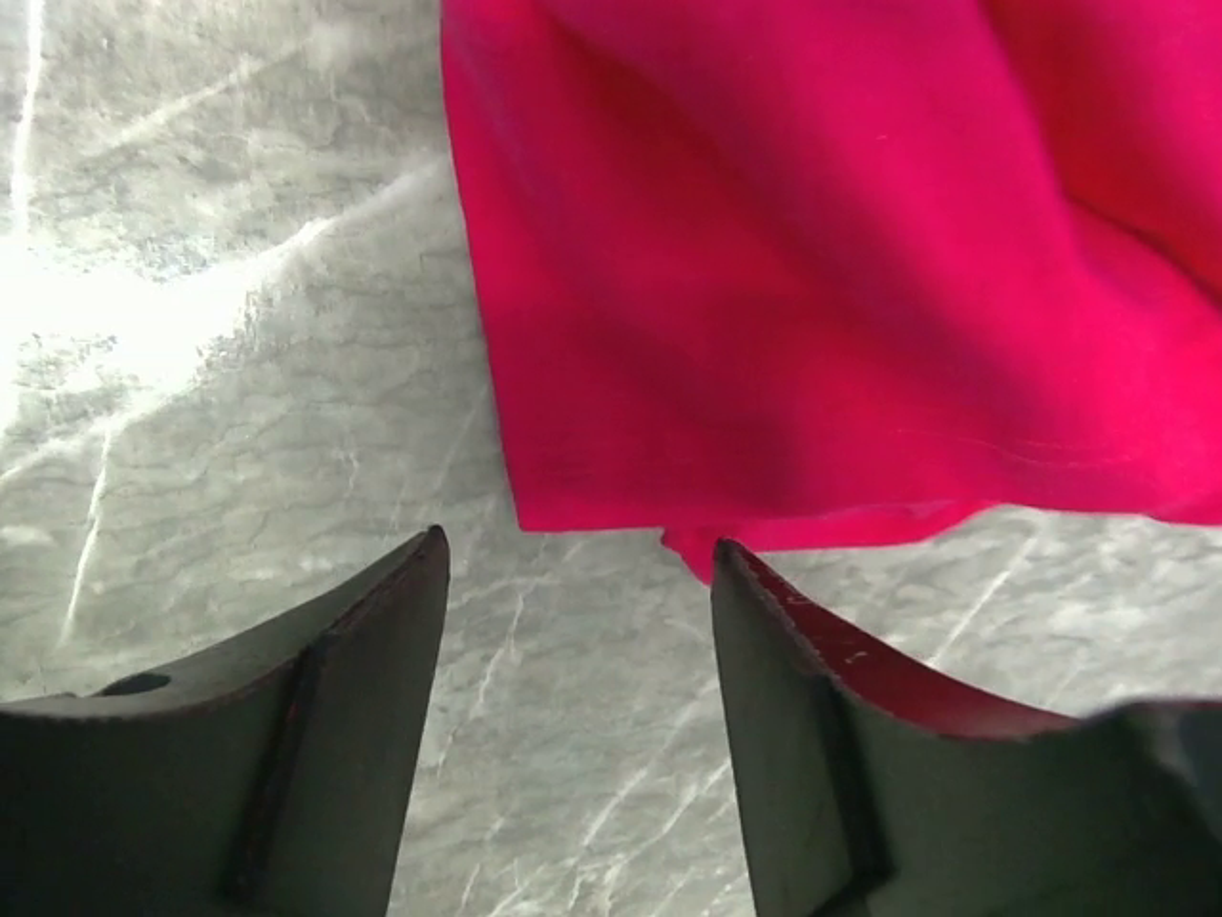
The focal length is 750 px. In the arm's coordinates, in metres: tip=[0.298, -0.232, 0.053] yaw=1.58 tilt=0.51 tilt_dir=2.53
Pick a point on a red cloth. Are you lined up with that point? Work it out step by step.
Red cloth: pixel (842, 272)
Spot straight below the gripper: (538, 470)
Offset right in the picture ≈ 0.045 m
Offset up in the picture ≈ 0.056 m
Picture right, in the arm's axes = (cos(yaw), sin(yaw)) = (cos(1.58), sin(1.58)) = (-0.009, 1.000)
Picture up, in the arm's axes = (-sin(yaw), cos(yaw)) = (-1.000, -0.009)
Move = offset right · picture right + offset up · picture up = 0.045 · (-0.009, 1.000) + 0.056 · (-1.000, -0.009) = (-0.056, 0.044) m
Target = tip + move = (0.298, -0.232) + (-0.056, 0.044) = (0.242, -0.188) m
Distance to move = √((-0.056)² + 0.044²) = 0.071 m
Lined up (within 0.02 m)? 0.071 ≥ 0.02, so no
